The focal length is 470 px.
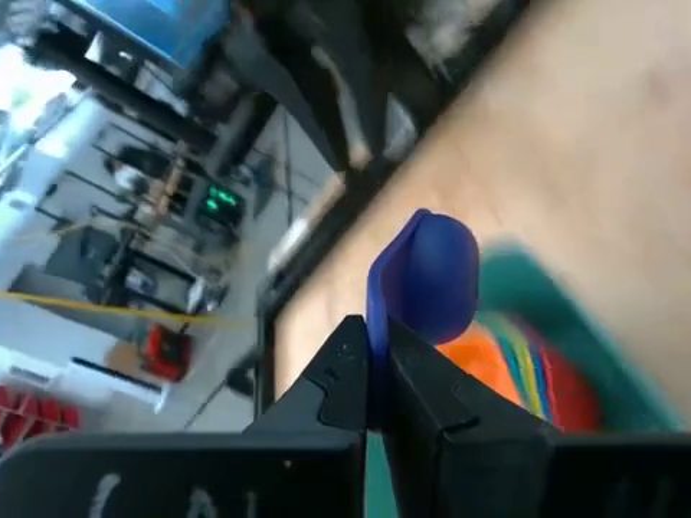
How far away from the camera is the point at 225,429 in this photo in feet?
8.879

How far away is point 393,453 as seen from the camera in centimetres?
8.6

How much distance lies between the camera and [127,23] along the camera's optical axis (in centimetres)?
78.6

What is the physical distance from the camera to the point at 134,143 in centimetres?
472.8

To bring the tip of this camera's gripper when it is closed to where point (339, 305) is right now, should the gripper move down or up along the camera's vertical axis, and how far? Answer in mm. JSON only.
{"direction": "down", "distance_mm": 33}

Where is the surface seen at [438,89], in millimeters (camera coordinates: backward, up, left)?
(-536, 192, -105)

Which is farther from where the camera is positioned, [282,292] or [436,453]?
[282,292]

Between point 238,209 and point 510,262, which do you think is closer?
point 510,262

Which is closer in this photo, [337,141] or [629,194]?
[337,141]

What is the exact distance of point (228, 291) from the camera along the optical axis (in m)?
4.013

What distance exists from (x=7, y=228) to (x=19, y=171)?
54.6cm

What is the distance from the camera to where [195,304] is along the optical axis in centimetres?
406.8

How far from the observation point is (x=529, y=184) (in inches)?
14.59

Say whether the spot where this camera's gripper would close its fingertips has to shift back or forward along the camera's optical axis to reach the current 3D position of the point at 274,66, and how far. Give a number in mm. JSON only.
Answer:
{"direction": "forward", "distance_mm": 117}

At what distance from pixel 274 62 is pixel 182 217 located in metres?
4.390

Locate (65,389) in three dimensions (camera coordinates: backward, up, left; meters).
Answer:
(-4.804, -1.391, 2.990)

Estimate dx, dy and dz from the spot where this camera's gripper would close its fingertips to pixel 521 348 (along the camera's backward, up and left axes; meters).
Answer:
(-0.118, -0.023, -0.080)

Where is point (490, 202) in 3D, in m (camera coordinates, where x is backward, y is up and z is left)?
(-0.399, 0.048, -0.121)

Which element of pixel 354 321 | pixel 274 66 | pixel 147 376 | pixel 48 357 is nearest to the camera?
pixel 354 321

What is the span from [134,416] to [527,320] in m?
4.999

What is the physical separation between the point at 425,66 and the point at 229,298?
3.552 metres

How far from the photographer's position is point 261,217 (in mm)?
4216

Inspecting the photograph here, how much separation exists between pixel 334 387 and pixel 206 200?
4708 mm

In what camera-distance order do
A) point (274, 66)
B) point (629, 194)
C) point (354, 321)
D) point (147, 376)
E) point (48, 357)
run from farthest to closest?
point (48, 357) → point (147, 376) → point (629, 194) → point (274, 66) → point (354, 321)

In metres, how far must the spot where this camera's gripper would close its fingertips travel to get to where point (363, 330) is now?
0.014

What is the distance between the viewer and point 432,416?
6.3 cm

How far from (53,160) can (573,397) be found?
17.112ft
